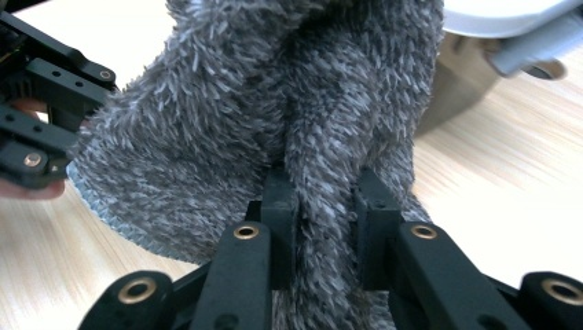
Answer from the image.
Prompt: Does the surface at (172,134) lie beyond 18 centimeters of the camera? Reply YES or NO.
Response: NO

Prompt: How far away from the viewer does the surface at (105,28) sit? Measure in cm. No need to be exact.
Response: Somewhere near 38 centimeters.

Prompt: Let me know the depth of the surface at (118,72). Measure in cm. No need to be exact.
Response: 33 centimeters or so.

